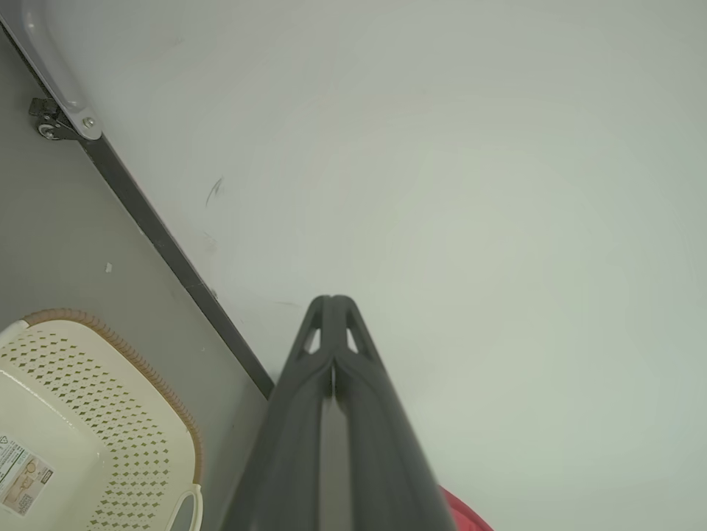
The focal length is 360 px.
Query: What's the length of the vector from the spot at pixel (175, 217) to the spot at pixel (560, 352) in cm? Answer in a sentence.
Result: A string stretched from the spot at pixel (175, 217) to the spot at pixel (560, 352) would measure 77.3 cm.
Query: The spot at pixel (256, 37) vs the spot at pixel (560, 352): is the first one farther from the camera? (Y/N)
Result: N.
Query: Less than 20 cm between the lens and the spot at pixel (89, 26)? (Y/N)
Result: N.
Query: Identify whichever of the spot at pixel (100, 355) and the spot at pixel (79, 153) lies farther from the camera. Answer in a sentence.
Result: Of the spot at pixel (100, 355) and the spot at pixel (79, 153), the one with the larger depth is the spot at pixel (79, 153).
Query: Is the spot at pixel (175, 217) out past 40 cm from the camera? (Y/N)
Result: Y.
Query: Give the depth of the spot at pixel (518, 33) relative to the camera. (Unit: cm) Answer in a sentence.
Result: The camera is separated from the spot at pixel (518, 33) by 44.4 cm.
